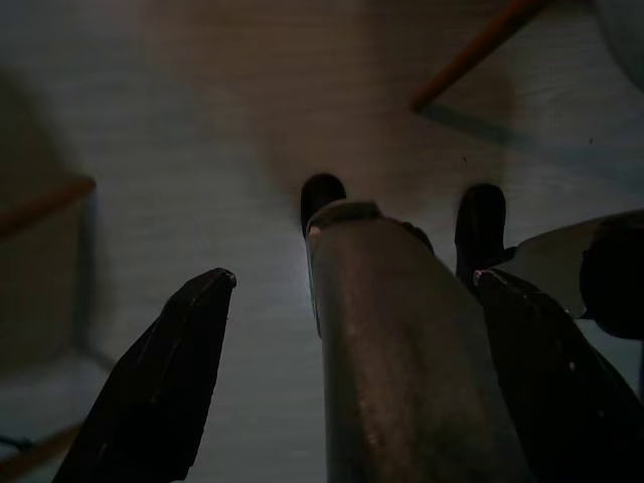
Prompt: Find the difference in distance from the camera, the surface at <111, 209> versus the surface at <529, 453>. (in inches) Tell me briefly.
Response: 21.1 inches farther.

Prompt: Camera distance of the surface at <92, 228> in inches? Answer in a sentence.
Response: It's 24.6 inches away.

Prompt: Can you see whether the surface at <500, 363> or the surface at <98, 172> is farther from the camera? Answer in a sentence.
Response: The surface at <98, 172> is the more distant one.

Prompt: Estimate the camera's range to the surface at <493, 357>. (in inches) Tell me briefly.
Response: Roughly 4.0 inches from the viewpoint.

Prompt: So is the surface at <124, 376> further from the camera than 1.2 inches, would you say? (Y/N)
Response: Y.

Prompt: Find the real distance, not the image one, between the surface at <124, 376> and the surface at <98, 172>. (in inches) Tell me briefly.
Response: Approximately 24.5 inches.

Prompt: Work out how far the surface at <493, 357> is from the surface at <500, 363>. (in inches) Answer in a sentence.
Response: I'd say 0.2 inches.

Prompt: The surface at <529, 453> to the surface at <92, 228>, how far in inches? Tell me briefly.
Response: About 26.5 inches, straight-line.

